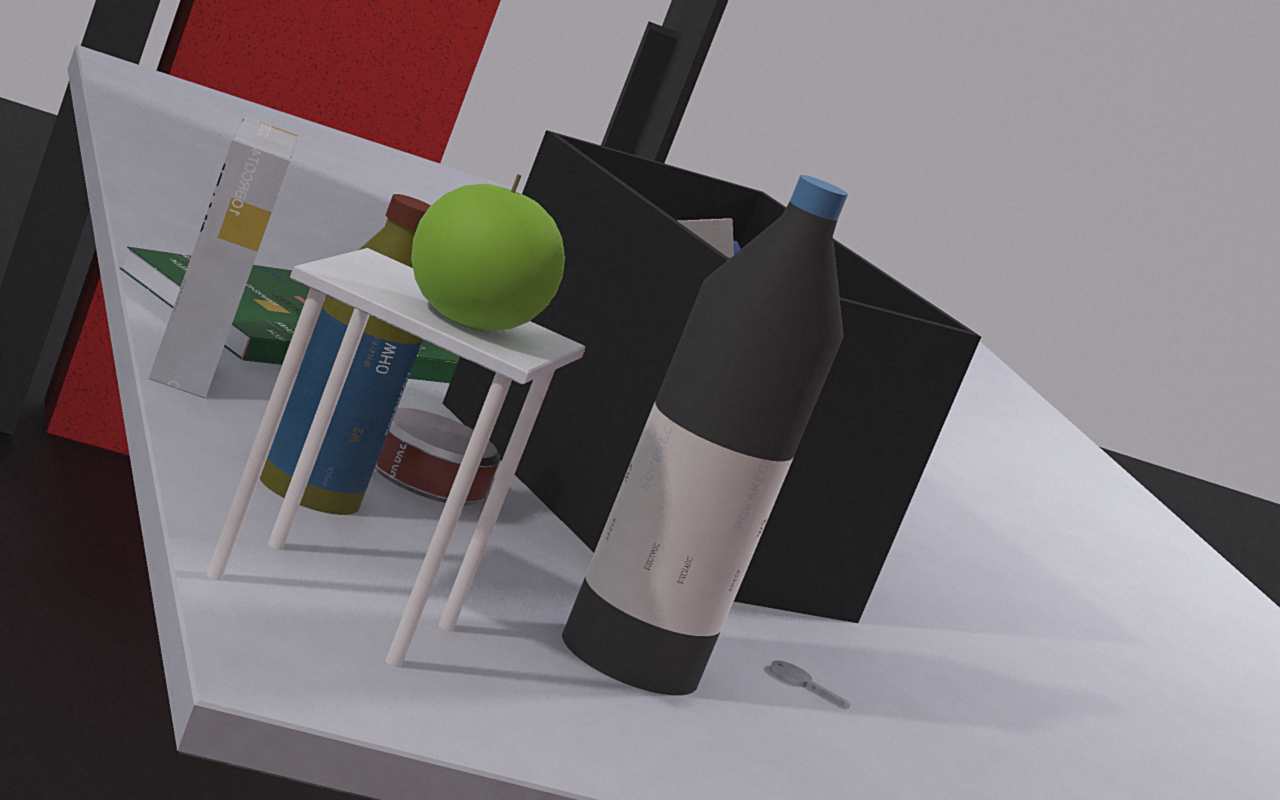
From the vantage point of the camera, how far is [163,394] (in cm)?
174.8

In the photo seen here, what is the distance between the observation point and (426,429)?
5.814 feet

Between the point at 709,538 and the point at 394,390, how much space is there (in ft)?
0.763

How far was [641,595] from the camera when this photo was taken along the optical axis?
1.550m

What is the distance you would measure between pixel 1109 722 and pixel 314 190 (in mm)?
1002

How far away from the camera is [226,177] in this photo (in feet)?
5.685

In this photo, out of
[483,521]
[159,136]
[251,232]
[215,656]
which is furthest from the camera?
[159,136]

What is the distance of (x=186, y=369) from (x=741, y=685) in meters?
0.434

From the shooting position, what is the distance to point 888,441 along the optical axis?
1797mm

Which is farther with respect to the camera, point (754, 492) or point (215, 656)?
point (754, 492)

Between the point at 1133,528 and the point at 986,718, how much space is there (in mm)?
743

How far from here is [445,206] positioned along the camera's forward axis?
55.73 inches

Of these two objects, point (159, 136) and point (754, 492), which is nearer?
point (754, 492)

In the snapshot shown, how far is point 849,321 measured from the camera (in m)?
1.741

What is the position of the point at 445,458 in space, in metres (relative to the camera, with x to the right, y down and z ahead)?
(-0.128, 0.038, 1.741)

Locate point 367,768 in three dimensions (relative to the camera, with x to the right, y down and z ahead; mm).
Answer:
(-138, 186, 1344)

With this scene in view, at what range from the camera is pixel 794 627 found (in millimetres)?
1787
